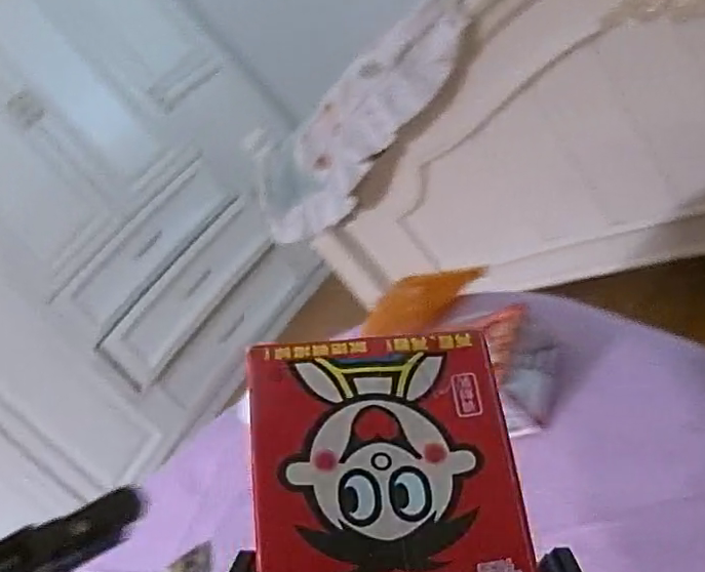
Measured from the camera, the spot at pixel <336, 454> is 0.4 feet away.
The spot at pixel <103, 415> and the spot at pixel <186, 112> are 4.2 feet apart.
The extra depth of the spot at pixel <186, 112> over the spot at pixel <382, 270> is 3.7 feet.
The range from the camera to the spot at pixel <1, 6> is 7.0 feet.
